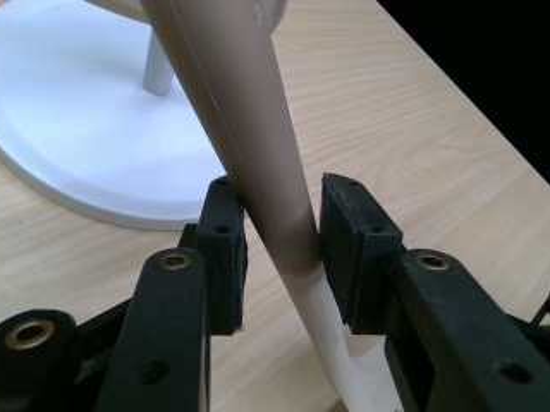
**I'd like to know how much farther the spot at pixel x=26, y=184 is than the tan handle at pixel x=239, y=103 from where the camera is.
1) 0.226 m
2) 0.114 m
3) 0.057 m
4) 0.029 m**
2

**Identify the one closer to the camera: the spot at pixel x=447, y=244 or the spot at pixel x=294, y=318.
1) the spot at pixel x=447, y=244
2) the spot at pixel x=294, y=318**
2

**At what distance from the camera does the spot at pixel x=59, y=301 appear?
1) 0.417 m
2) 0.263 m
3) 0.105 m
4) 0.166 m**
4

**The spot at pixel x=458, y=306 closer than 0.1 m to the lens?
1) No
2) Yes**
2

